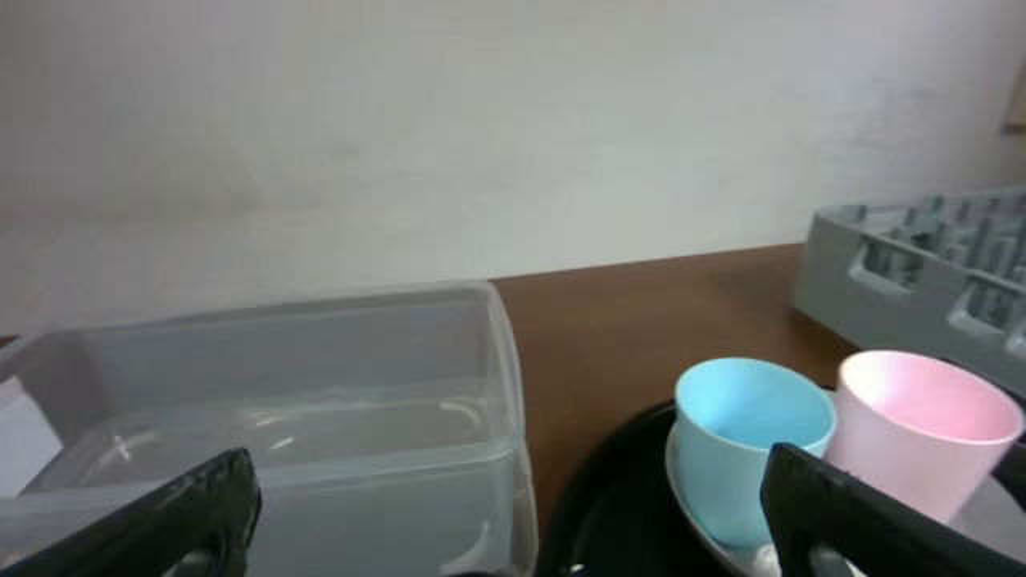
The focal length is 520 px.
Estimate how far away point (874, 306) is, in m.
0.461
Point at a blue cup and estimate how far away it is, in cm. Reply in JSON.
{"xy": [754, 406], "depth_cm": 31.1}
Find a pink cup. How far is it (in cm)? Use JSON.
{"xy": [888, 446], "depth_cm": 26.1}
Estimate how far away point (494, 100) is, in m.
0.566
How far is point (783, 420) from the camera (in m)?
0.296
